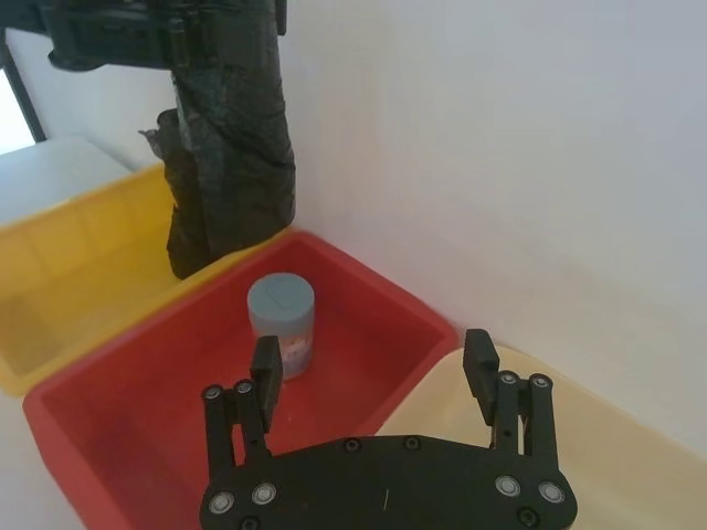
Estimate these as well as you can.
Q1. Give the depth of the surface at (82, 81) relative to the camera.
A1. 22.6 inches

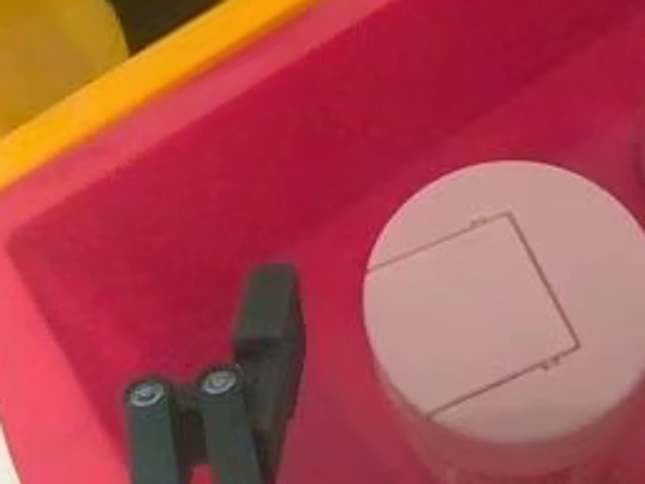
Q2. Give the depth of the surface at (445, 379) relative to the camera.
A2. 6.1 inches

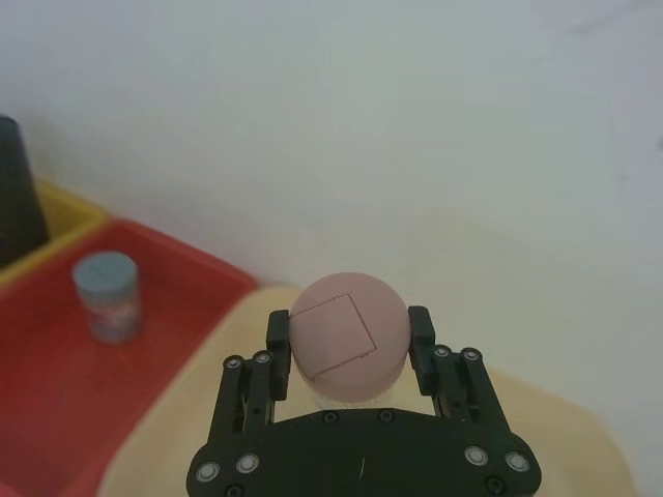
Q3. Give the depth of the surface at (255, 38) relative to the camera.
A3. 11.3 inches

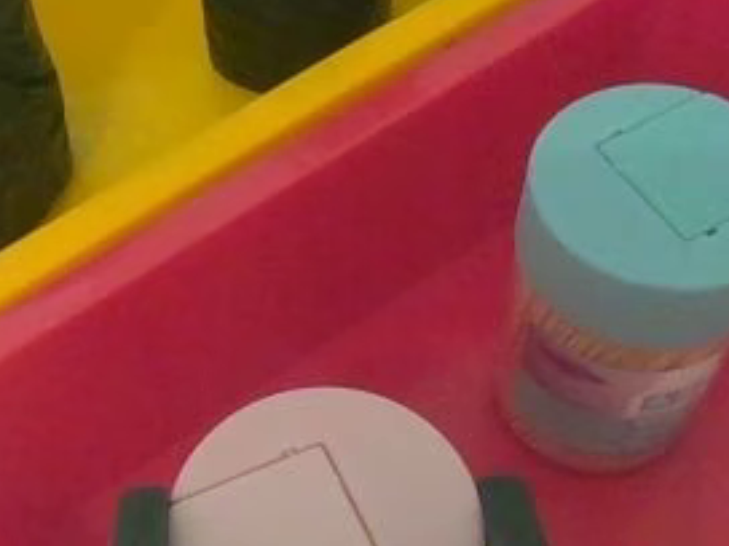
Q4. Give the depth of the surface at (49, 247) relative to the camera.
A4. 8.1 inches

